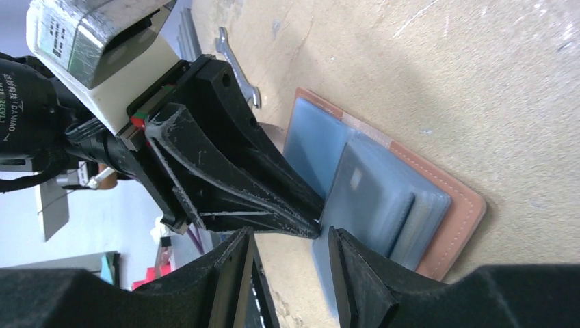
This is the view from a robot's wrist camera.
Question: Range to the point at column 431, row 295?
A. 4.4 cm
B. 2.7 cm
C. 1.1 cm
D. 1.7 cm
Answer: A.

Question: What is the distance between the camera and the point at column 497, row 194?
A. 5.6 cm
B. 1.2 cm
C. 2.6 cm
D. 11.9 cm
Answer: D.

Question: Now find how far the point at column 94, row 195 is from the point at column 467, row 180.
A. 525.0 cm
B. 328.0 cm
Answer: B.

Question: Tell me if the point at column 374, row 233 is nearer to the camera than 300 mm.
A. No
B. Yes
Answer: B.

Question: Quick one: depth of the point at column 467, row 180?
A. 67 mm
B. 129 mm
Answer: B.

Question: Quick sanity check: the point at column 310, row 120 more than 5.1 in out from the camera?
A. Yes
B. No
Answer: A.

